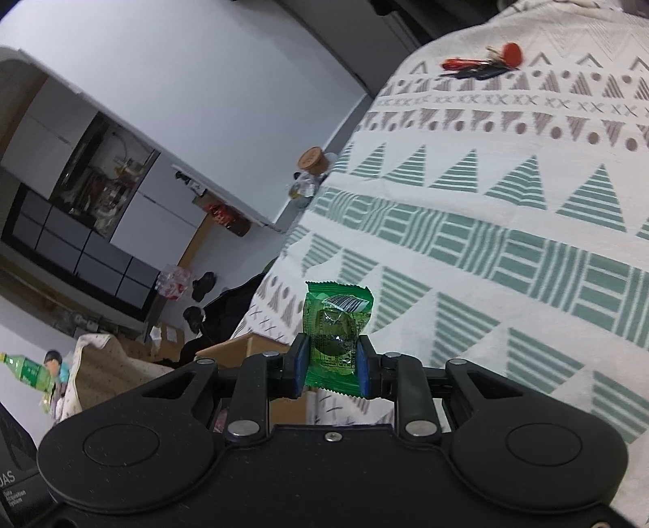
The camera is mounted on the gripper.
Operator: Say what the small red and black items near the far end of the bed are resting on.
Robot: They are resting on the bedspread.
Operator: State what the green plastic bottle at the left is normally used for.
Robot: Holding liquid
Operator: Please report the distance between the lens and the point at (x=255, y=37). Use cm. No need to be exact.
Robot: Looks like 111 cm.
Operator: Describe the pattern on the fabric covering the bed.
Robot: It has rows of striped triangles, dots and striped bands in green and greyish brown on a white background.
